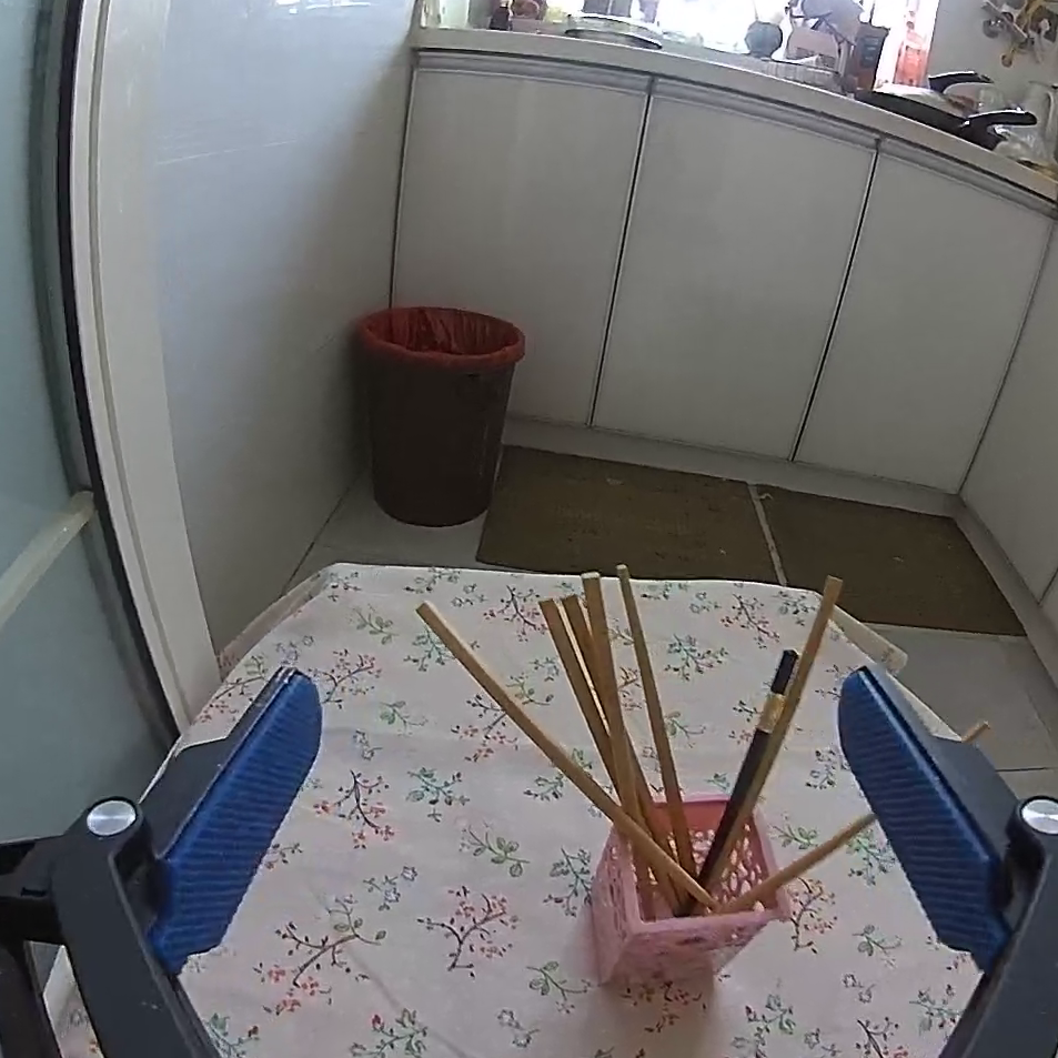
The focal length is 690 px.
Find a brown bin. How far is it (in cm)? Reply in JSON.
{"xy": [436, 422], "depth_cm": 99.9}
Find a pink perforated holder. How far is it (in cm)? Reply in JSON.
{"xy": [688, 888], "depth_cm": 29.5}
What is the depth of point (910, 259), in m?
1.089
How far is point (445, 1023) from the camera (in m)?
0.272
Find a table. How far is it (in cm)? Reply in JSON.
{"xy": [385, 876], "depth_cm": 34.5}
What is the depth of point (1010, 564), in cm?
111.6
